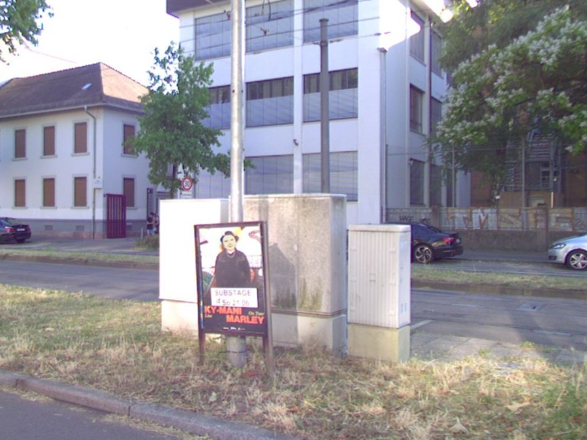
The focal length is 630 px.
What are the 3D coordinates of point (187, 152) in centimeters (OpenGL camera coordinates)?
(-458, 286, -2687)

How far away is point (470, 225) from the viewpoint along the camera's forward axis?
27.5 meters

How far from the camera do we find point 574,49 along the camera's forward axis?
22.8 metres

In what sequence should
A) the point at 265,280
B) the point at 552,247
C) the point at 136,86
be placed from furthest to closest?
1. the point at 136,86
2. the point at 552,247
3. the point at 265,280

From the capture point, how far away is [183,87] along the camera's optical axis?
90.6ft

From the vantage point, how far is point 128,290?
12930mm

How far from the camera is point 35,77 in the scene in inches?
1816

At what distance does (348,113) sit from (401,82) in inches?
147

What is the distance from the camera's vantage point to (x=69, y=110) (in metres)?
36.1

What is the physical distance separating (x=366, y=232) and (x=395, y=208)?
2542cm

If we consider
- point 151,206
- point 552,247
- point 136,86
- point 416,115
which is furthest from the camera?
point 136,86

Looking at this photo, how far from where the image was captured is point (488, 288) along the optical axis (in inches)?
532

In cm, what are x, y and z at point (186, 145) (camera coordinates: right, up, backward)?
(-461, 311, -2683)

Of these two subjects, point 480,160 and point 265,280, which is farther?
point 480,160

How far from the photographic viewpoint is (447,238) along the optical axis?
73.8ft

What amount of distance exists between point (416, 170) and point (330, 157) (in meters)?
12.9

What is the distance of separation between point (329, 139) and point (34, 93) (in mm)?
32689

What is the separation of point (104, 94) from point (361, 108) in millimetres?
16457

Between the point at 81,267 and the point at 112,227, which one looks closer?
the point at 81,267

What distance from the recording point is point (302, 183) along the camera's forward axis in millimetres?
30467

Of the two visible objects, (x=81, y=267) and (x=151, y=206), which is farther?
(x=151, y=206)

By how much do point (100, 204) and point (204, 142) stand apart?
10.0 metres

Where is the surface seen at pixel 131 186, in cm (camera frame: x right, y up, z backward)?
(-1013, 201, -3844)
